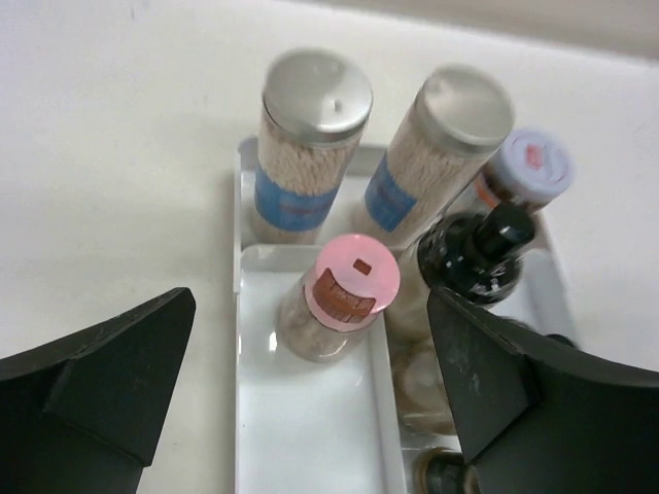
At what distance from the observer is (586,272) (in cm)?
38.9

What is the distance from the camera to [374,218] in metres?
0.32

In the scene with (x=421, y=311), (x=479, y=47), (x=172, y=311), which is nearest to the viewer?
(x=172, y=311)

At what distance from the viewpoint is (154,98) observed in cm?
37.4

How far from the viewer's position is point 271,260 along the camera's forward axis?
1.002ft

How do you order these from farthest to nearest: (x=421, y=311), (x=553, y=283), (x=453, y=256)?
(x=553, y=283)
(x=421, y=311)
(x=453, y=256)

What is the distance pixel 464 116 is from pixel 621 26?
0.54 meters

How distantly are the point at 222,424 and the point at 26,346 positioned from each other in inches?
5.57

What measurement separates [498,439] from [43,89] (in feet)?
1.42

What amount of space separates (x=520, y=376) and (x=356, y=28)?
19.52 inches

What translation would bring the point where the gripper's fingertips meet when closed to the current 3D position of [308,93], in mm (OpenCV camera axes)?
(-2, -99, 58)

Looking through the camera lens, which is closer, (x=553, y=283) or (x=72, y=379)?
(x=72, y=379)

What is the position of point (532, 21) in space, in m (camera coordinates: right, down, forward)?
(0.292, -0.321, 0.550)

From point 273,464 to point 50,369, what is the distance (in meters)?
0.22

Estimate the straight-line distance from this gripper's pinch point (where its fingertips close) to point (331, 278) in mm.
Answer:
61

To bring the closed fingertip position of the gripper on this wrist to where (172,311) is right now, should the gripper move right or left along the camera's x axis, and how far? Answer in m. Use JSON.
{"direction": "left", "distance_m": 0.044}

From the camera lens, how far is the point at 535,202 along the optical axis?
300mm

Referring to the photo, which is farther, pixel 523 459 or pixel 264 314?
pixel 264 314

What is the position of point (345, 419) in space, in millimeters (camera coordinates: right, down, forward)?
(17, 119, 286)

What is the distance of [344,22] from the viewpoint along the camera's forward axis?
479 millimetres

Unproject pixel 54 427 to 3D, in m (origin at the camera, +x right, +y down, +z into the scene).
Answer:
(-0.051, 0.033, 0.075)

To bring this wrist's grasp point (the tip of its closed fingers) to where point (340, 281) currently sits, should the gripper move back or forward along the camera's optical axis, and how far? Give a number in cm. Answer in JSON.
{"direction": "forward", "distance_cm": 6.0}

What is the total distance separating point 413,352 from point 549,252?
160mm

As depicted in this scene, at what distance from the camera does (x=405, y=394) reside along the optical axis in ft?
0.90

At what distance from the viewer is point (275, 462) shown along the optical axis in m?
0.27

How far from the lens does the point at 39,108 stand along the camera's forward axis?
1.130ft

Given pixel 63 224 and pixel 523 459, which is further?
pixel 63 224
